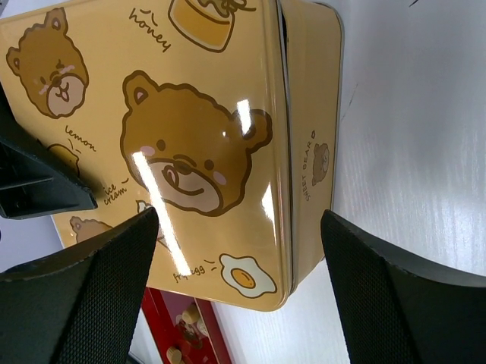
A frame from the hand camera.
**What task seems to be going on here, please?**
Possibly handling or opening a bear-patterned box.

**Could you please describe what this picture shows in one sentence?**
A black gripper is positioned over a glossy tan box decorated with cartoon bears on a pale surface, with part of a red item holding small brown pieces visible at the bottom.

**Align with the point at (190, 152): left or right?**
With respect to the fingers, the point at (190, 152) is located on the left.

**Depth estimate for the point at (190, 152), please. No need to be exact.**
In this image, the depth of the point at (190, 152) is roughly 6 in.

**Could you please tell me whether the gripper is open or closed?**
It appears to be open.

